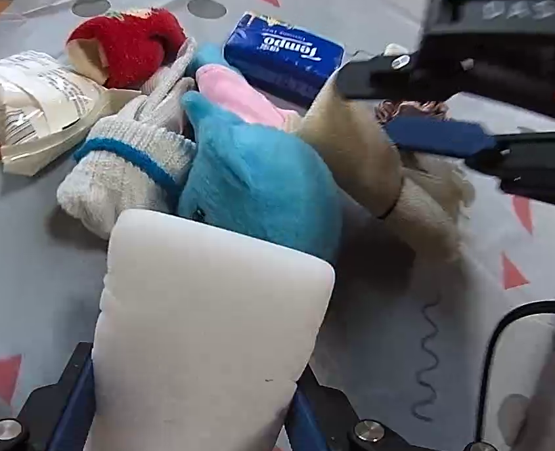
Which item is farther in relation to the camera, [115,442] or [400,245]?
[400,245]

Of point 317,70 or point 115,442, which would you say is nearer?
point 115,442

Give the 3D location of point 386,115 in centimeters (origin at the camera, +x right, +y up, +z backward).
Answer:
(7.1, 6.8, -24.2)

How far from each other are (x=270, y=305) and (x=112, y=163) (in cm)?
10.1

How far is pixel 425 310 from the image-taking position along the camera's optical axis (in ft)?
0.68

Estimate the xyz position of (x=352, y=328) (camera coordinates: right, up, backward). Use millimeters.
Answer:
(38, -49, -191)

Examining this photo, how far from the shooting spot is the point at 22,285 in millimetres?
159

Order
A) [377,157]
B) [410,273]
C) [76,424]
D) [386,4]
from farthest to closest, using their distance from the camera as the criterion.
[386,4]
[410,273]
[377,157]
[76,424]

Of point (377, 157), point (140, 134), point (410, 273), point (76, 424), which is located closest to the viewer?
point (76, 424)

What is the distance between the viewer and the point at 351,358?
0.18m

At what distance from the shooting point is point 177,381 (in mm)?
96

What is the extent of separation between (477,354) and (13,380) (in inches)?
9.25

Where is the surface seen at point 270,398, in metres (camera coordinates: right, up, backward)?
(0.000, -0.044, -0.097)

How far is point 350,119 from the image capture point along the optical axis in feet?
0.57

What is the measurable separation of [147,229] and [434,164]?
0.576 feet

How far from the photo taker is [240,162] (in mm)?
136

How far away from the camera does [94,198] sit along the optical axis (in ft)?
0.51

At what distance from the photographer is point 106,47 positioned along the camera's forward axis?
18.9cm

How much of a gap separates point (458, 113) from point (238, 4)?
203mm

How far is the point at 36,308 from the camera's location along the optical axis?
0.509 ft

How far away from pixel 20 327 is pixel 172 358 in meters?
0.10

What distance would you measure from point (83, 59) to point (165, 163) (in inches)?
3.56

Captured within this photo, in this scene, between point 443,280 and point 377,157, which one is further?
point 443,280
